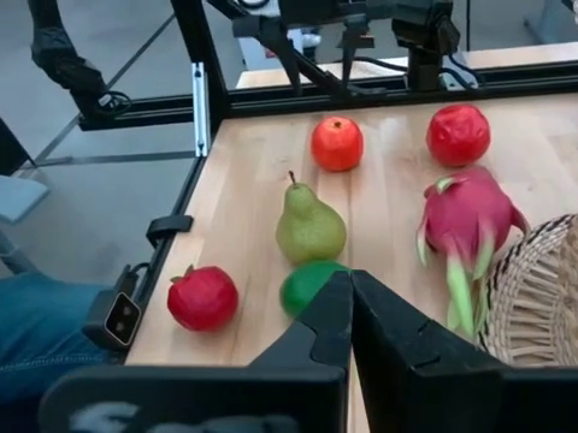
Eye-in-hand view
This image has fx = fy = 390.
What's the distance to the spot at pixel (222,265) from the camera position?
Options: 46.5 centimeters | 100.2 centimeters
46.5 centimeters
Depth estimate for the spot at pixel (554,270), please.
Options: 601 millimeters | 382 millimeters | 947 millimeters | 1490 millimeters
382 millimeters
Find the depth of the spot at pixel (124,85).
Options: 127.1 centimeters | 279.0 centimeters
279.0 centimeters
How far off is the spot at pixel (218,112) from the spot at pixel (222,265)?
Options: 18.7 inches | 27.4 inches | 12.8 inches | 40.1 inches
12.8 inches
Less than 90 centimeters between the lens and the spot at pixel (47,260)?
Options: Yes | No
No
